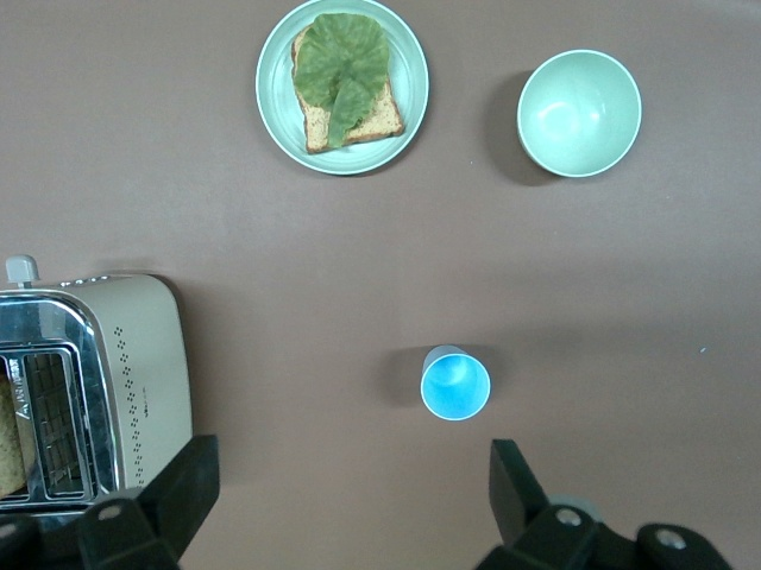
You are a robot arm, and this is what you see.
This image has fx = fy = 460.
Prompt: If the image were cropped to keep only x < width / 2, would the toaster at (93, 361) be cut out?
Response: No.

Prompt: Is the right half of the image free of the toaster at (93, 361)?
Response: Yes.

